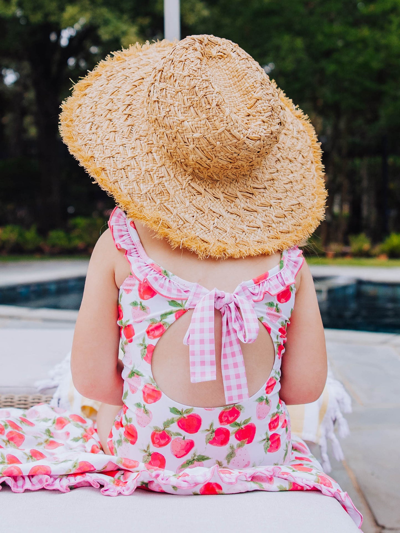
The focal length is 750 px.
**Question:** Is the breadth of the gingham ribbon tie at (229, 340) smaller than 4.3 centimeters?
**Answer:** no

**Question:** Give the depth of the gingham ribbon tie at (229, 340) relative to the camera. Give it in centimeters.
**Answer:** Around 91.1 centimeters.

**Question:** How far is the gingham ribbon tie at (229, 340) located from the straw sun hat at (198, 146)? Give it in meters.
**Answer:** Somewhere around 0.238 meters.

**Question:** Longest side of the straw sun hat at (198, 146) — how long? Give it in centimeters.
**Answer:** Probably 34.8 centimeters.

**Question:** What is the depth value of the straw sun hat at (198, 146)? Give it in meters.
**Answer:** Roughly 0.894 meters.

